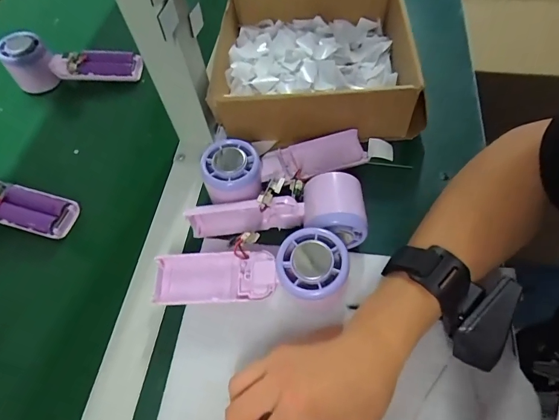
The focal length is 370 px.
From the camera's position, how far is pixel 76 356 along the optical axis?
0.557m

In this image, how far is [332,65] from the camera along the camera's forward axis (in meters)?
0.439

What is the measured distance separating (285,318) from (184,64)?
0.797 ft

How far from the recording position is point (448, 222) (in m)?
0.332

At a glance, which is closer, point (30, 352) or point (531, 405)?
point (531, 405)

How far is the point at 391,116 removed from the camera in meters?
0.381

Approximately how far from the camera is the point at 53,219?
0.382 metres

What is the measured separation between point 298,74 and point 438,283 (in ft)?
0.909

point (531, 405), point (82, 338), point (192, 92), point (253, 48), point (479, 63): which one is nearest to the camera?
point (531, 405)

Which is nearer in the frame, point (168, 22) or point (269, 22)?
point (168, 22)

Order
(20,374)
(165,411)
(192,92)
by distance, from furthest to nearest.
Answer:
(20,374) > (192,92) > (165,411)

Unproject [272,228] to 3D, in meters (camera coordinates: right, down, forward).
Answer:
(-0.007, 0.018, 0.368)

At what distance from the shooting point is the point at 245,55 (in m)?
0.453

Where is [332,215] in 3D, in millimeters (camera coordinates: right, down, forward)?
(44, 5, 312)

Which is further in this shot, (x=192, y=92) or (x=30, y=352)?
(x=30, y=352)

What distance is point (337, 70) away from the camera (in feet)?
1.443

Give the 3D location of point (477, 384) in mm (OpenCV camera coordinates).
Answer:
(151, 133, 282)

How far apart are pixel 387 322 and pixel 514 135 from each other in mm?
224

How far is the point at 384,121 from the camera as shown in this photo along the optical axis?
38.8cm

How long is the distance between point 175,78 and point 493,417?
0.384 metres

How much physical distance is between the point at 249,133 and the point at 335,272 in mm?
204

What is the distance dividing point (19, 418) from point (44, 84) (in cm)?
44.0

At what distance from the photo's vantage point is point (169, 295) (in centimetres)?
32.3
